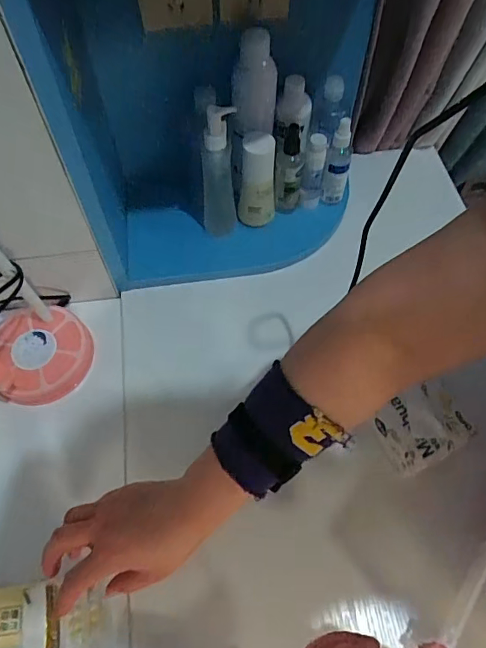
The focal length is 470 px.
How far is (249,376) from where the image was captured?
0.60m

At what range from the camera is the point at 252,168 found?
606mm

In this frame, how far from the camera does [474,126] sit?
729 mm

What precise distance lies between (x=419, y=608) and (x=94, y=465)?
374 millimetres

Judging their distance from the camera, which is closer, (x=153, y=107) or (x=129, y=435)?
(x=129, y=435)

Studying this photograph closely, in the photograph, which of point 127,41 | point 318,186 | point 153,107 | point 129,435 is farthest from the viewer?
point 318,186

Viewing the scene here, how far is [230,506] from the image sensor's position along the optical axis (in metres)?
0.41

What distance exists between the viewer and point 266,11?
55.5 centimetres

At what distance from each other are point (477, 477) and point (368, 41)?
0.52 metres

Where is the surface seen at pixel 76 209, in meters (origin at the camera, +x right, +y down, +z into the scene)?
(-0.201, -0.138, 0.567)

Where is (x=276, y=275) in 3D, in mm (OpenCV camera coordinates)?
(48, -70, 677)

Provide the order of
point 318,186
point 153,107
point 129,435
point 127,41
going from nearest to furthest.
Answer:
point 127,41 → point 129,435 → point 153,107 → point 318,186

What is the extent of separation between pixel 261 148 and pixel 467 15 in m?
0.28

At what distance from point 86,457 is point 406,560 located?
0.37m

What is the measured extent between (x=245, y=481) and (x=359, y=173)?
62.7cm

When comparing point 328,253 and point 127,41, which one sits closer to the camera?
point 127,41

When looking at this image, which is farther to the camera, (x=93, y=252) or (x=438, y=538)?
(x=93, y=252)

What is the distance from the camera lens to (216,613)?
480 millimetres

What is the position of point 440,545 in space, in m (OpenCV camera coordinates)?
(0.208, 0.233, 0.504)

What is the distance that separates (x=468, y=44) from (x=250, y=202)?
33.3cm

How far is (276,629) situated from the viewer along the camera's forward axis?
18.70 inches

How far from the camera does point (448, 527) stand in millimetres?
509

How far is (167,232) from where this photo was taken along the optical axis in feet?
2.31
